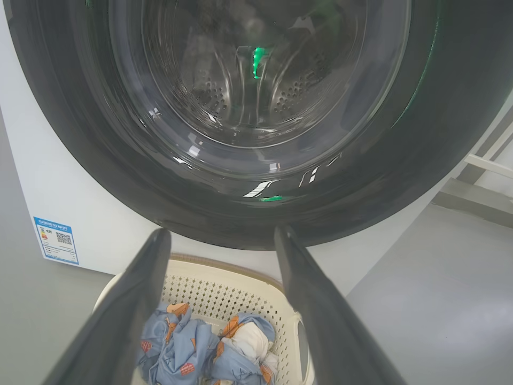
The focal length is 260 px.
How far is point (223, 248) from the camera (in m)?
0.446
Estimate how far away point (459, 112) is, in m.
0.240
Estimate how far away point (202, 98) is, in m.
0.344
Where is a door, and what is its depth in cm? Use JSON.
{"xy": [49, 106], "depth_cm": 29.2}
